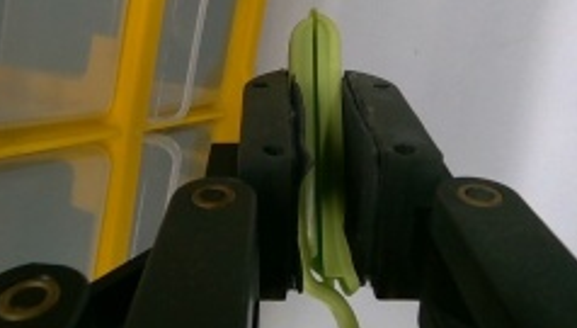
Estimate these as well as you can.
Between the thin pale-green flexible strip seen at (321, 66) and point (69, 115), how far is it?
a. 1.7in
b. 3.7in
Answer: b
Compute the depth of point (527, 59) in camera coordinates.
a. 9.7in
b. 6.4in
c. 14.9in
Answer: a
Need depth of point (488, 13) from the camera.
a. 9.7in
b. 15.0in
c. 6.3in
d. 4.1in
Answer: a
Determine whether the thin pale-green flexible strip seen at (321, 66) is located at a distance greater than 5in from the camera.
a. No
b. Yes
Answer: a
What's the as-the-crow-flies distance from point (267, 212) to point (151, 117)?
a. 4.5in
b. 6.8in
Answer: a
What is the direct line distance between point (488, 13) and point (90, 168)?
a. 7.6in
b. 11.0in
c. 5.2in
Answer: a
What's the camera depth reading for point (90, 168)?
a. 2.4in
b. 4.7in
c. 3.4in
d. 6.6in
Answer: d
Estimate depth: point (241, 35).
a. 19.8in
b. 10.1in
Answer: b
